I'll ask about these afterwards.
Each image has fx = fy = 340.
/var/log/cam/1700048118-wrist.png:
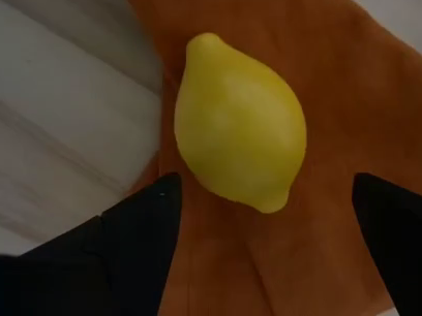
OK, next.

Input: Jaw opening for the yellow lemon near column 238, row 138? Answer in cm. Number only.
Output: 4.4
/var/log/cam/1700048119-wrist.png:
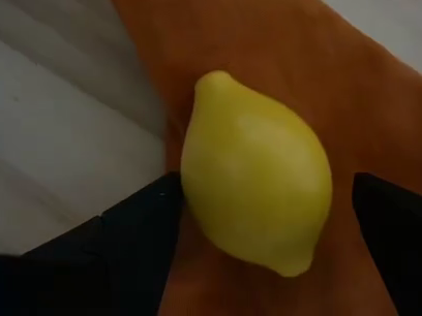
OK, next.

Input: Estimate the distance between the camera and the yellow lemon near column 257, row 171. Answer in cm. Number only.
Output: 8.6
